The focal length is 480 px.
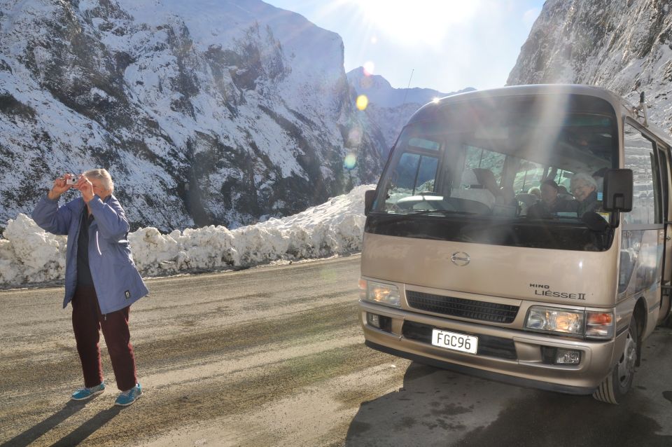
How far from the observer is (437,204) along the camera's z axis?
4.09 m

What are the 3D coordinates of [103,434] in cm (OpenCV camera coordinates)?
(-164, 149, 336)

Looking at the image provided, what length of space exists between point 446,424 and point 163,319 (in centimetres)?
411

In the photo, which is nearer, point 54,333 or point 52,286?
point 54,333

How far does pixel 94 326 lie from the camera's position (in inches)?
155

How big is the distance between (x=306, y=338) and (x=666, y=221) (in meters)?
4.20

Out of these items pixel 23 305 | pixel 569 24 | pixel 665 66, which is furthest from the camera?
pixel 569 24

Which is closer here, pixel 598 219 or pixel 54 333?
pixel 598 219

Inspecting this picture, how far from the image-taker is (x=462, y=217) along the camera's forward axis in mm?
3766

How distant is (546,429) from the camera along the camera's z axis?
3.55 m

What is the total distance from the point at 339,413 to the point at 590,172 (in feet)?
8.99

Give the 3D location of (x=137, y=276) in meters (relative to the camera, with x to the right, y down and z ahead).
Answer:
(-1.65, 0.44, 3.95)

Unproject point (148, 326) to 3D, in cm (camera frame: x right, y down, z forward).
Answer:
(-234, 128, 594)

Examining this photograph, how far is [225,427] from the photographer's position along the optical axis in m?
3.48

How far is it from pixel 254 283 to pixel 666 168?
651 centimetres

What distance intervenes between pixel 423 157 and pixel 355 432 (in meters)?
2.61

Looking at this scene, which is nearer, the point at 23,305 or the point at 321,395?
the point at 321,395

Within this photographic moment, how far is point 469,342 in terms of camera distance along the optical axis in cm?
363

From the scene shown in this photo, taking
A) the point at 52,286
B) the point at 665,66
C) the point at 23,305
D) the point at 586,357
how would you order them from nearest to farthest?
the point at 586,357 < the point at 23,305 < the point at 52,286 < the point at 665,66

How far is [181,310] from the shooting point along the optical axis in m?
6.72

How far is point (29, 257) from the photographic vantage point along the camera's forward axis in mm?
8109

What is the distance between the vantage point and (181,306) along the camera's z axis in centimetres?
691

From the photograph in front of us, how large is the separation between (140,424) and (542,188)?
12.2 feet
